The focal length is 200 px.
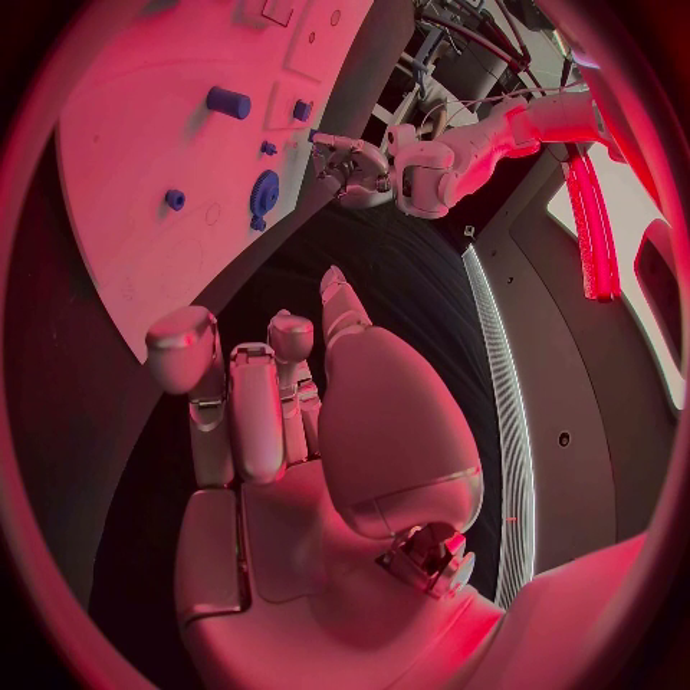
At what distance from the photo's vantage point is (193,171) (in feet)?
0.390

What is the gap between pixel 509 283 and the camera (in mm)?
1600

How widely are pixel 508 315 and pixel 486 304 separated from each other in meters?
0.326

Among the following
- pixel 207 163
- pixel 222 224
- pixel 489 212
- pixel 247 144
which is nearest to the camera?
pixel 207 163

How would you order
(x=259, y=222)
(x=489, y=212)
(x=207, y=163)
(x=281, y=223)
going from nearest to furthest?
(x=207, y=163) → (x=259, y=222) → (x=281, y=223) → (x=489, y=212)

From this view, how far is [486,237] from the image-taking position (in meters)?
2.228

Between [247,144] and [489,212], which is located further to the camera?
[489,212]

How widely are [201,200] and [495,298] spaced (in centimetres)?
249.4

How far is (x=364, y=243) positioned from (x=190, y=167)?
1.157 m

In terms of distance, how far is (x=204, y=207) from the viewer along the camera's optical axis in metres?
0.160

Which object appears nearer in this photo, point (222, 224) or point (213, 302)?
point (222, 224)

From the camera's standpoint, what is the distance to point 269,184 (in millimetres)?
236

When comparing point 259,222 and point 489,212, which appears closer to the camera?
point 259,222

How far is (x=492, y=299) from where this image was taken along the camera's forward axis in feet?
5.777

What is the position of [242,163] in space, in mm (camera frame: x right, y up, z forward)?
(-114, 172, 175)

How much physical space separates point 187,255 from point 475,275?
2.909 meters

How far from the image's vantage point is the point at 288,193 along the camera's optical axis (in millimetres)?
331

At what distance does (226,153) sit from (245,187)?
0.215 ft

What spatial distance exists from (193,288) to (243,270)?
0.457 ft

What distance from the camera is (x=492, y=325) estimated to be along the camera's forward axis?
1.593 metres

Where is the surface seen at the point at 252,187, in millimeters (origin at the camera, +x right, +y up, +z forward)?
(-120, 175, 221)

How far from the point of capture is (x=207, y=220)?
6.89 inches

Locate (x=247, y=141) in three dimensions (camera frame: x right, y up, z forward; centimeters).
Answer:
(-10.3, 18.5, 16.1)
